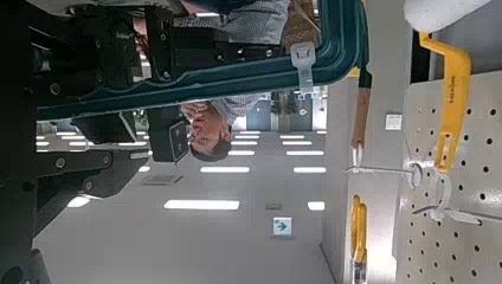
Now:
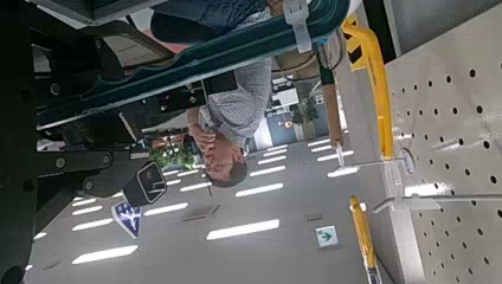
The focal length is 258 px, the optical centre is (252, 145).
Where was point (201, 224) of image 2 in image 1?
[161, 191]
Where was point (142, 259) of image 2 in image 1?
[93, 215]
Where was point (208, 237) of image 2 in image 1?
[166, 205]
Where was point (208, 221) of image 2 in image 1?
[169, 190]
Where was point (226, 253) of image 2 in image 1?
[181, 224]
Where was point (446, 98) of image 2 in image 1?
[484, 128]
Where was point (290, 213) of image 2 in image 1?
[252, 198]
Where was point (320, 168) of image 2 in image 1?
[287, 161]
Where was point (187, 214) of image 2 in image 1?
[148, 179]
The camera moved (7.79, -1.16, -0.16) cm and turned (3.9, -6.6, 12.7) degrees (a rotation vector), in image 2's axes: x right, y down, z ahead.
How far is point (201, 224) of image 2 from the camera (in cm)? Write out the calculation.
In image 1: (161, 191)
Lens distortion: small
With the camera's turn undone = (161, 191) rotated by (-3.9, 6.6, -12.7) degrees = (206, 223)
Shift in x = 206 − 201 = 5 px, too small to triangulate
Depth by eye ≈ 452.4 cm
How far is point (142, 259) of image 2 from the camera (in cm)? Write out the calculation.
In image 1: (93, 215)
Lens distortion: small
With the camera's turn undone = (93, 215) rotated by (-3.9, 6.6, -12.7) degrees = (148, 259)
Shift in x = 148 − 142 = 6 px, too small to triangulate
Depth by eye ≈ 396.9 cm
